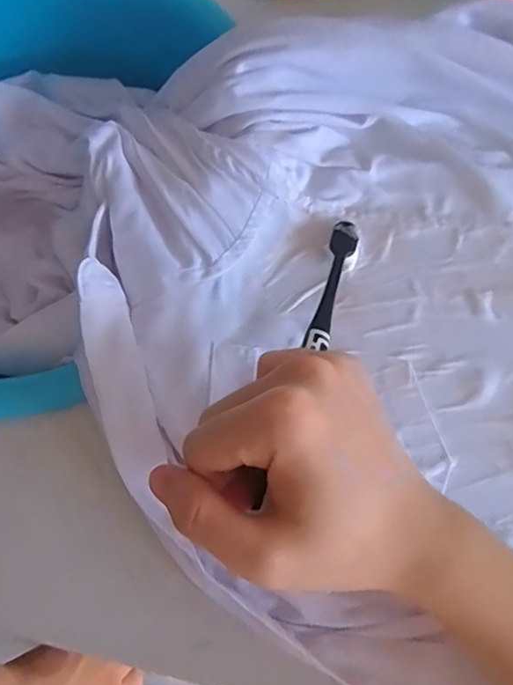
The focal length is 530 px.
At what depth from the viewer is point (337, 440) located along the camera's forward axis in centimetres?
19.5

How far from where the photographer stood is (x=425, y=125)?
33.3 cm

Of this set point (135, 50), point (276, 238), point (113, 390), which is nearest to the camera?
point (113, 390)

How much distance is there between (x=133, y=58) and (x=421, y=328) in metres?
0.33

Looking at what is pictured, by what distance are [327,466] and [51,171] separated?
29.7 centimetres

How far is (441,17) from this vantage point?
1.032 ft

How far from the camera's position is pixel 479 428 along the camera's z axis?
28.8cm

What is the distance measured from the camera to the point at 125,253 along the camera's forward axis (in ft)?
0.99

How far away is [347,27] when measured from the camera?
1.016 ft

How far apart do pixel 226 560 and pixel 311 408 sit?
62 mm

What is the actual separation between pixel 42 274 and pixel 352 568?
26.4cm

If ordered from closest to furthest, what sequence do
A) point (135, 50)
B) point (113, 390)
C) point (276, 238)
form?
point (113, 390) → point (276, 238) → point (135, 50)

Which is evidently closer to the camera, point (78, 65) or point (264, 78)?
point (264, 78)

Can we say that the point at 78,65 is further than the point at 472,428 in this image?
Yes

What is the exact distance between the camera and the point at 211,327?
11.53 inches

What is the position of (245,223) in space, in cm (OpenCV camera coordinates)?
(-0.7, -6.9, 30.7)

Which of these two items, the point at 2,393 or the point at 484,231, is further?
the point at 484,231

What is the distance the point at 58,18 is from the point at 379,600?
45.6 cm

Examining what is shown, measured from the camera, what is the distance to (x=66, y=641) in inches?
10.13

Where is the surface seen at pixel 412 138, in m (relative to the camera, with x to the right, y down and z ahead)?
(0.096, -0.126, 0.331)

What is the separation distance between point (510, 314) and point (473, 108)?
0.433 feet

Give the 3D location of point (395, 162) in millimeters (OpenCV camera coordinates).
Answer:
(85, -110, 328)

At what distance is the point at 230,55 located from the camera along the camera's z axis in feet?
1.05
